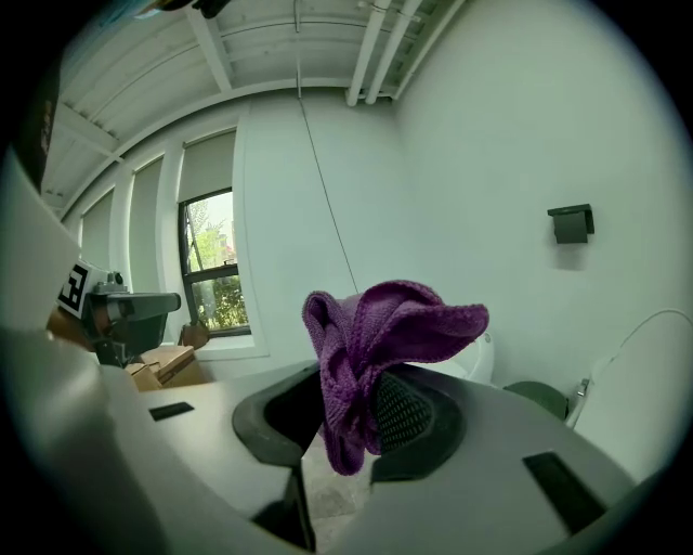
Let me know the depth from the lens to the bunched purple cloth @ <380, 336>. 8.1 centimetres.
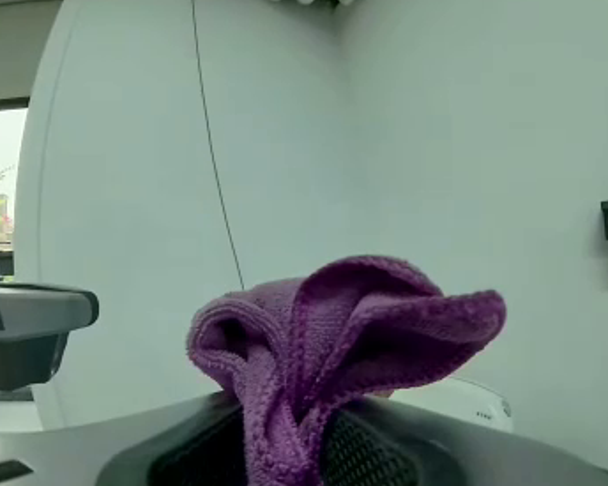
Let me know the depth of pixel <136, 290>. 85.5 centimetres.
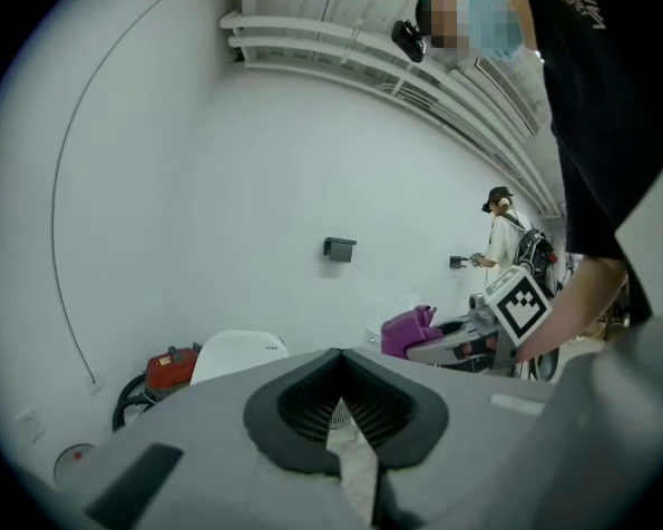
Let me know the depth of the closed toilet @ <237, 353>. 62.6 centimetres.
